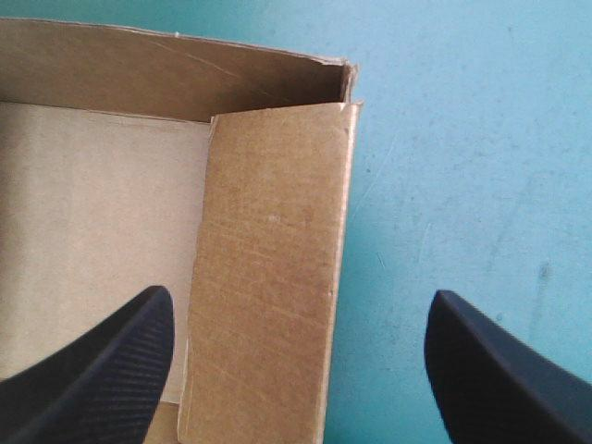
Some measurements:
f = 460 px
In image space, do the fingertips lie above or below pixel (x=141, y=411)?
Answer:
Above.
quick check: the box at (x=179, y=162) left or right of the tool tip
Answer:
Left.
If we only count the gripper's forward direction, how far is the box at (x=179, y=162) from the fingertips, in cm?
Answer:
Approx. 17.4 centimetres.
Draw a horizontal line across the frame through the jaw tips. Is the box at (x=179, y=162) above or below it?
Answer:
Above.
